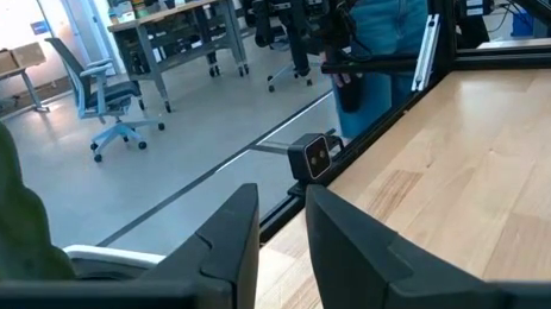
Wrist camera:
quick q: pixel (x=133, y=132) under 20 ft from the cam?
yes
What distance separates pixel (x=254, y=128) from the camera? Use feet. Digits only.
9.6
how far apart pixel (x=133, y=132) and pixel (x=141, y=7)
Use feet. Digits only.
3.3
